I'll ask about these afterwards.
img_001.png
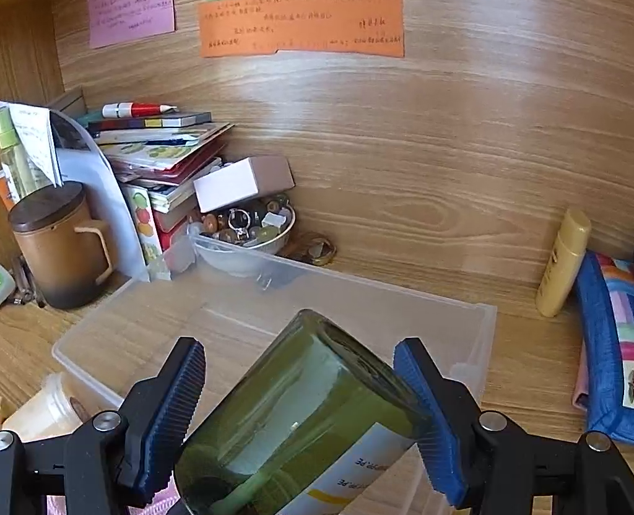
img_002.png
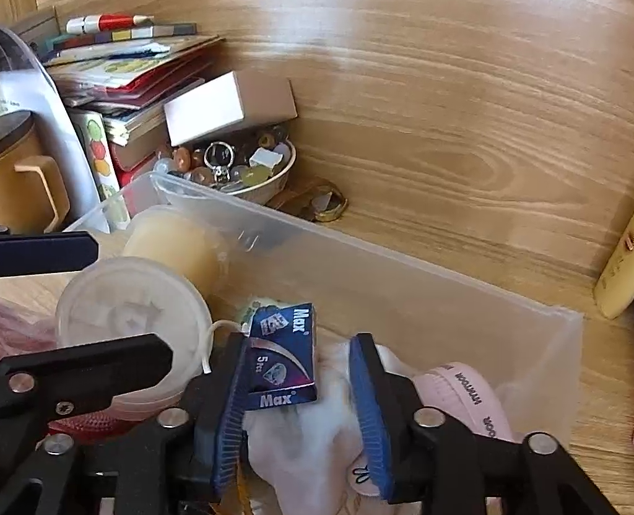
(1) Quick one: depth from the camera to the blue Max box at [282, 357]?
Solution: 133 mm
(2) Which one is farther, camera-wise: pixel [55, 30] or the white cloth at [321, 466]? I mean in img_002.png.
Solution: pixel [55, 30]
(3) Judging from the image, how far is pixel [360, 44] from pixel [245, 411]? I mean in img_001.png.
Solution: 315 mm
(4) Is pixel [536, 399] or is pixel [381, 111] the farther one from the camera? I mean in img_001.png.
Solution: pixel [381, 111]
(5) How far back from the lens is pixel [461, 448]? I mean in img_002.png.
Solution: 69 mm
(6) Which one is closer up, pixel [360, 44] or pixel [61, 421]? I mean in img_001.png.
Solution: pixel [61, 421]
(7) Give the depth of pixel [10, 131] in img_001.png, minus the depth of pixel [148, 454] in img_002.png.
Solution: 230 mm
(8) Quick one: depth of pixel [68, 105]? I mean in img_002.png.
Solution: 220 mm
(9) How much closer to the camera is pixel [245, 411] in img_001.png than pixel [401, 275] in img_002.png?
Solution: 90 mm
